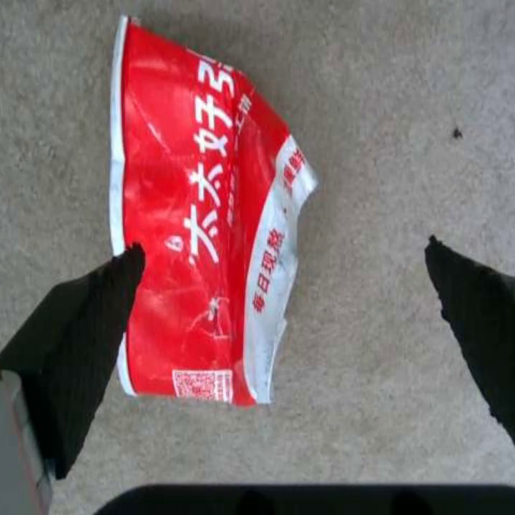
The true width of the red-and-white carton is 9.7 centimetres.
